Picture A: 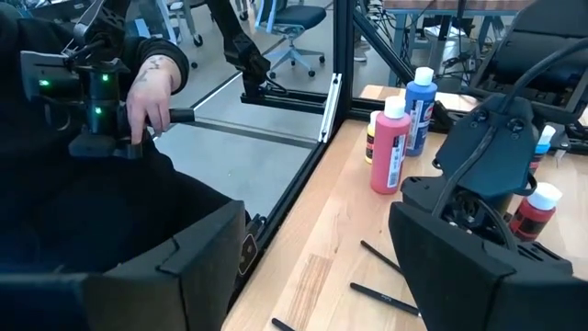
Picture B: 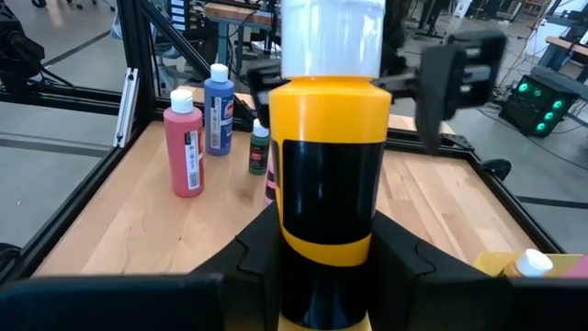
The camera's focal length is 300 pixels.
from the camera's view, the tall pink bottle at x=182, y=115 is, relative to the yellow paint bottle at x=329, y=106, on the left.
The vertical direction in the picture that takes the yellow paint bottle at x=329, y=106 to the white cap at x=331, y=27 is up.
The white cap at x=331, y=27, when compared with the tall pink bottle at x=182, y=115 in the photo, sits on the right.
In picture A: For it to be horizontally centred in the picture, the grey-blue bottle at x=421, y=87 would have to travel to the left.
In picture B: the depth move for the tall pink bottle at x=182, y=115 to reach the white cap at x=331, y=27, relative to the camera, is closer
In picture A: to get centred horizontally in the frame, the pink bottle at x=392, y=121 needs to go left.
